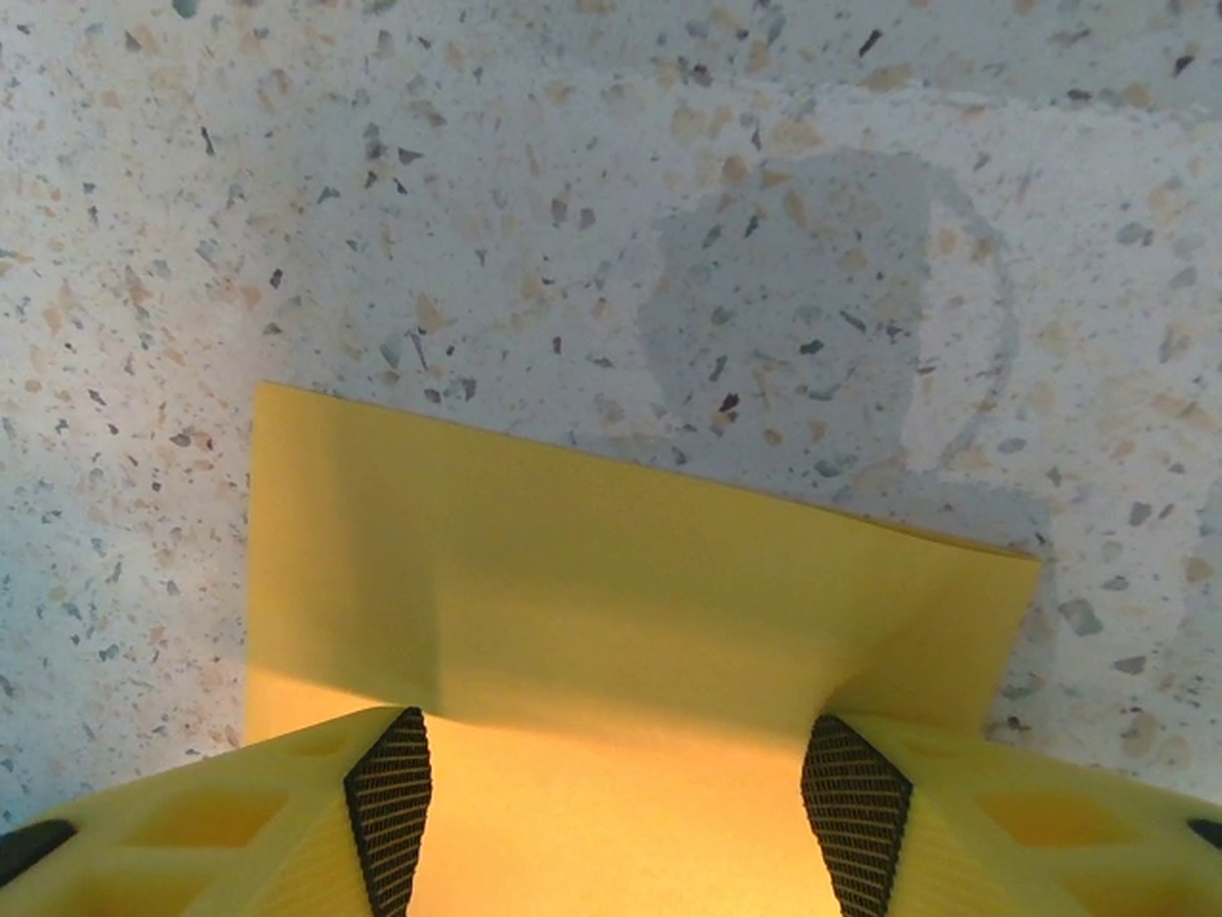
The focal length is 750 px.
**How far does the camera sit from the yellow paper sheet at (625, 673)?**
Roughly 3.7 inches

